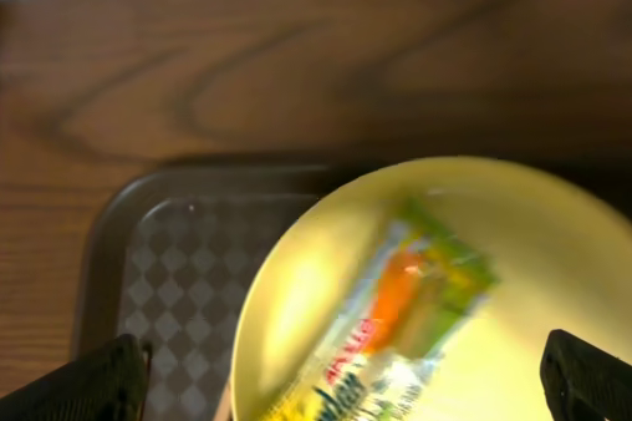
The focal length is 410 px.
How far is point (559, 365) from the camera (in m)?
0.085
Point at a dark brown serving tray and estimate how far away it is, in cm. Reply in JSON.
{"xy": [187, 231], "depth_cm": 21.2}
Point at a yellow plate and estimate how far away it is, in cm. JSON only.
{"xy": [591, 284], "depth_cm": 16.4}
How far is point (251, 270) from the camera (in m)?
0.201
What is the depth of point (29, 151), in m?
0.247
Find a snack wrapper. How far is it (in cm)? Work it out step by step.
Pixel: (342, 406)
Edge pixels: (329, 329), (418, 394)
Apparent size = √((418 - 329)² + (394 - 329)²) = 110 px
True size ≈ 4.5 cm
Depth = focal length × true size / apparent size = 410 × 4.5 / 110 = 16.8 cm
